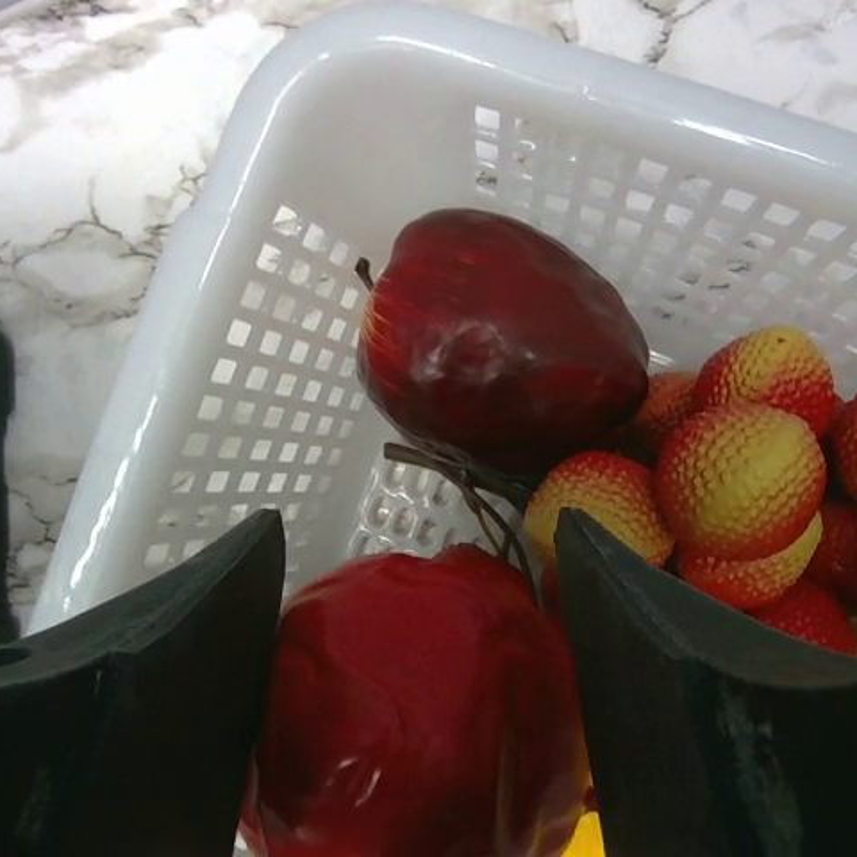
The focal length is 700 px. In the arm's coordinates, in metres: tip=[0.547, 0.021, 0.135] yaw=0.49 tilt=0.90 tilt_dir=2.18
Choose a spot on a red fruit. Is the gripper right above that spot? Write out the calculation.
Red fruit: pixel (504, 356)
Spot straight below the gripper: (474, 495)
Error right in the image ≈ 0.015 m
Error up in the image ≈ 0.039 m
Image right, in the arm's axes = (cos(yaw), sin(yaw)) = (cos(0.49), sin(0.49)) = (0.882, 0.471)
Image up, in the arm's axes = (-sin(yaw), cos(yaw)) = (-0.471, 0.882)
Move = error right × image right + error up × image up = 0.015 × (0.882, 0.471) + 0.039 × (-0.471, 0.882) = (-0.005, 0.041) m
New position = tip + move = (0.547, 0.021) + (-0.005, 0.041) = (0.542, 0.062) m
Length of the move = √((-0.005)² + 0.041²) = 0.041 m
Lined up (within 0.02 m)? 0.041 ≥ 0.02, so no
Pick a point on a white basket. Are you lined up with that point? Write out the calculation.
White basket: pixel (734, 215)
Spot straight below the gripper: (474, 495)
Error right in the image ≈ 0.071 m
Error up in the image ≈ 0.071 m
Image right, in the arm's axes = (cos(yaw), sin(yaw)) = (cos(0.49), sin(0.49)) = (0.882, 0.471)
Image up, in the arm's axes = (-sin(yaw), cos(yaw)) = (-0.471, 0.882)
Move = error right × image right + error up × image up = 0.071 × (0.882, 0.471) + 0.071 × (-0.471, 0.882) = (0.029, 0.096) m
New position = tip + move = (0.547, 0.021) + (0.029, 0.096) = (0.576, 0.117) m
Length of the move = √(0.029² + 0.096²) = 0.100 m
Lined up (within 0.02 m)? 0.100 ≥ 0.02, so no
